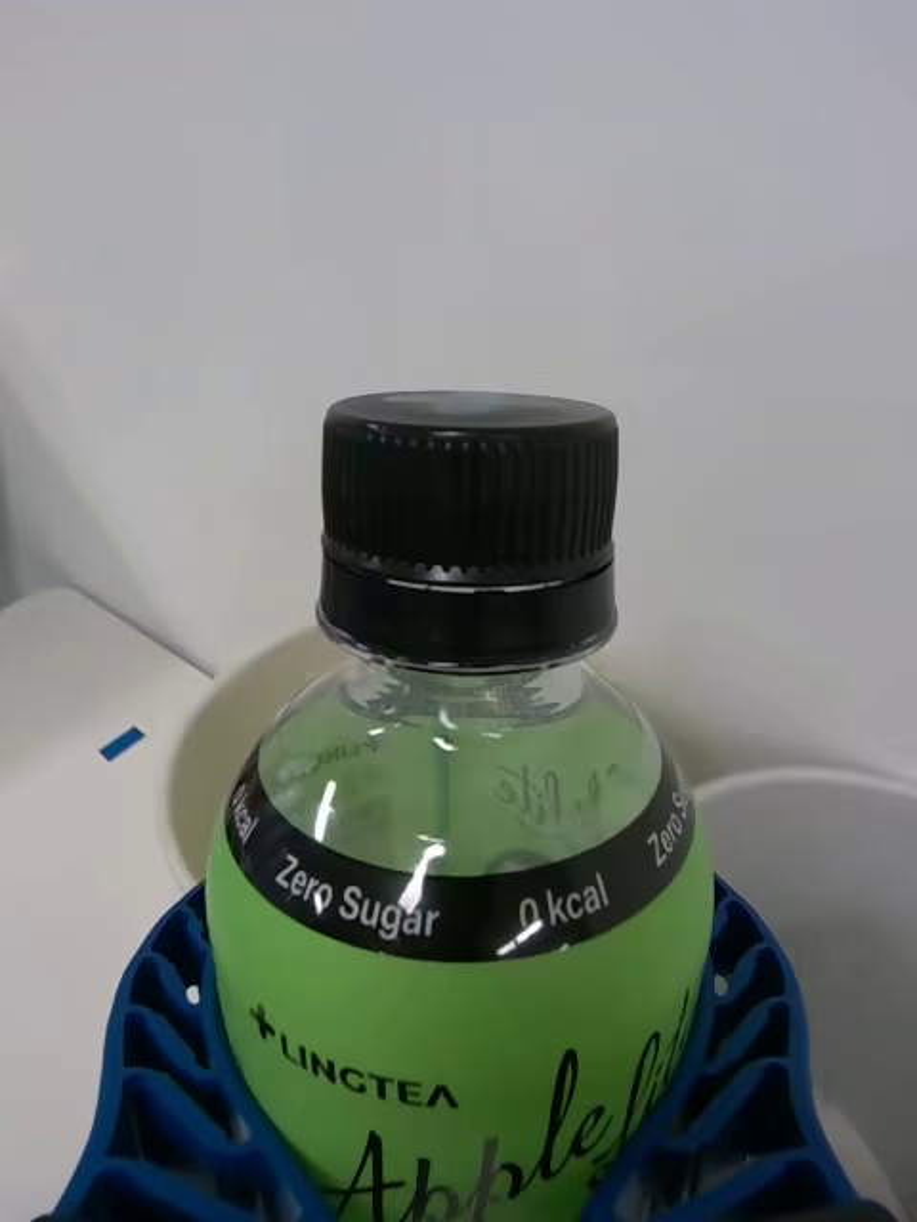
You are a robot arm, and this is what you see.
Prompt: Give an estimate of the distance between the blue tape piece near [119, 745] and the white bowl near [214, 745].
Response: 33.7cm

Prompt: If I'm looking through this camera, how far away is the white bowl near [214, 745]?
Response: 35.5cm

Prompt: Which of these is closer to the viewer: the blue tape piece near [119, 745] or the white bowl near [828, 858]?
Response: the white bowl

